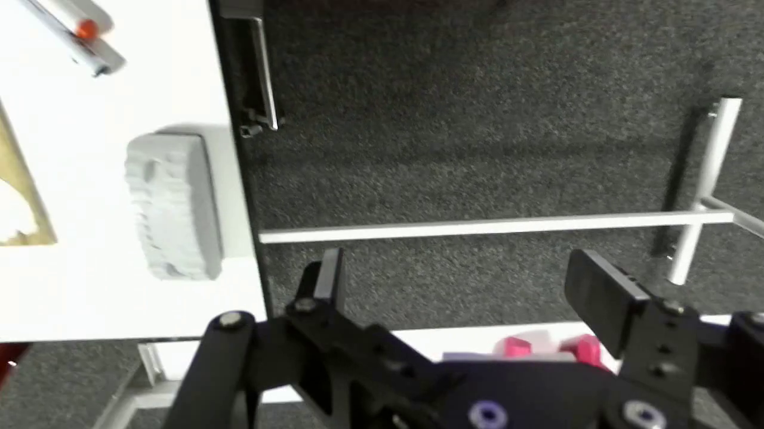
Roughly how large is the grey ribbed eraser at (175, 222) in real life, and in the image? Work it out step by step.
True size ≈ 12.8 cm
Edges: (161, 134), (184, 278)
Apparent size = √((184 − 161)² + (278 − 134)²) = 146 px
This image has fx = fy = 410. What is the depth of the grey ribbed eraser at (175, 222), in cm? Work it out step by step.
Distance from the camera = focal length × true size ÷ apparent size = 410 × 12.8 ÷ 146 = 35.9 cm
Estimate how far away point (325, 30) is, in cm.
101.8
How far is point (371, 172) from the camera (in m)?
1.179
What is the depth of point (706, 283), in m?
1.388
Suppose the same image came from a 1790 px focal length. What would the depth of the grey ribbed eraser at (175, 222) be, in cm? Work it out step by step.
Distance from the camera = focal length × true size ÷ apparent size = 1790 × 12.8 ÷ 146 = 156.9 cm
